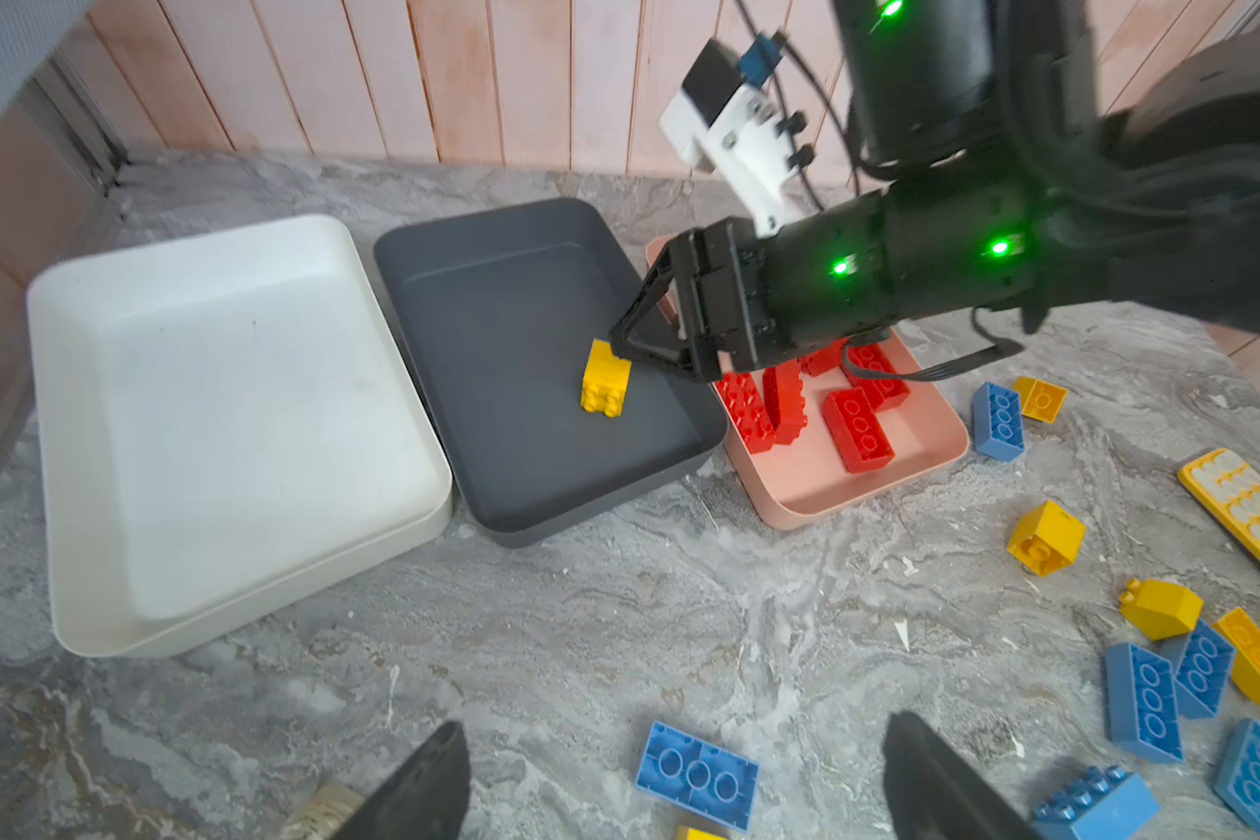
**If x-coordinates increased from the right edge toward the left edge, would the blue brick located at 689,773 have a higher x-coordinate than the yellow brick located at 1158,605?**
yes

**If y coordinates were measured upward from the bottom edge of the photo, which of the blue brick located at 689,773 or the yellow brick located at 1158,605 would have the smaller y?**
the blue brick

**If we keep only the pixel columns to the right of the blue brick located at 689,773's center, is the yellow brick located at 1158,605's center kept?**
yes

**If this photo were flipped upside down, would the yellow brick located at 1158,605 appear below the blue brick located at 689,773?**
yes

